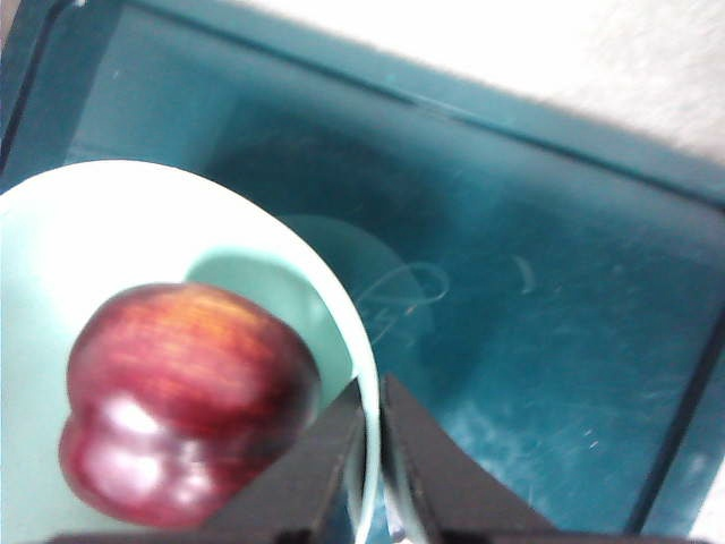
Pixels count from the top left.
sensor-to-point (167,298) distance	4.8 inches.
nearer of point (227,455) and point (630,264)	Point (227,455).
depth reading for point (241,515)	2.7 inches.
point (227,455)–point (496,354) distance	3.3 inches.
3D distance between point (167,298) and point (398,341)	2.8 inches.
